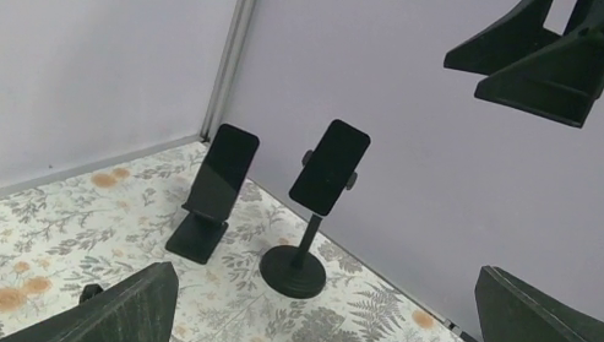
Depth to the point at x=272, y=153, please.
~109.3 centimetres
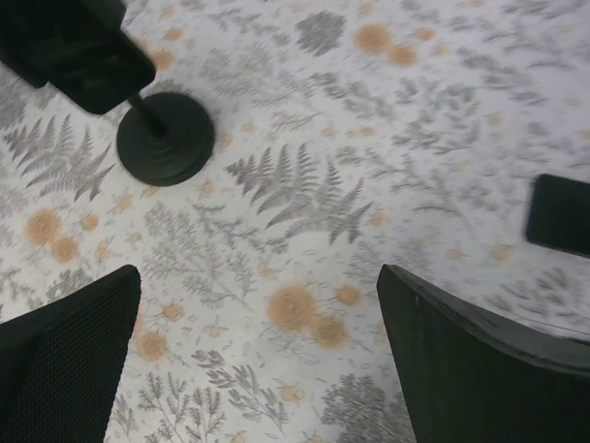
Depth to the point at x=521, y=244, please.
~40.8 centimetres
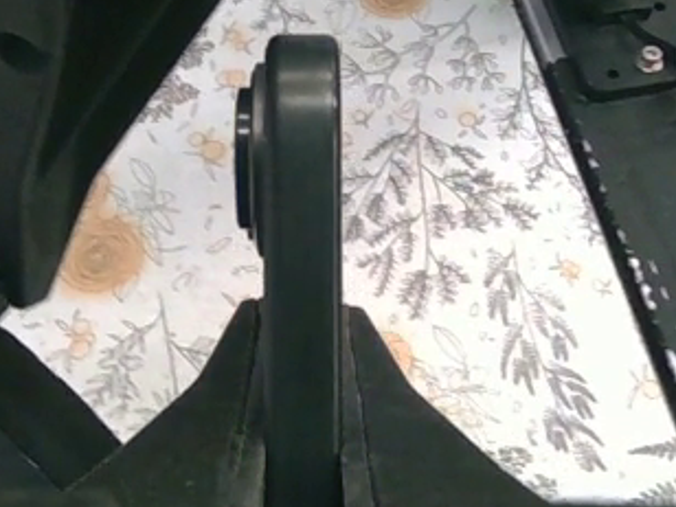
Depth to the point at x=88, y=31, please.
~16.5 centimetres
